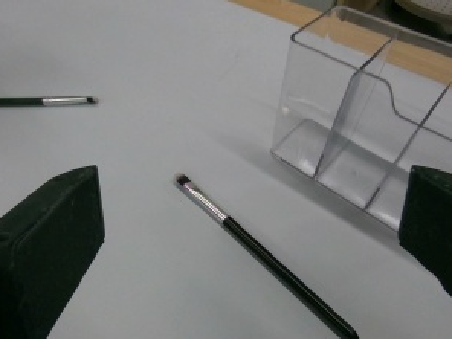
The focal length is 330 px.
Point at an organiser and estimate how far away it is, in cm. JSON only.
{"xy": [420, 113], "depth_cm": 22.0}
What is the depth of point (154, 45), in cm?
37.0
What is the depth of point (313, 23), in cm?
20.4
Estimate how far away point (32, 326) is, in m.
0.06
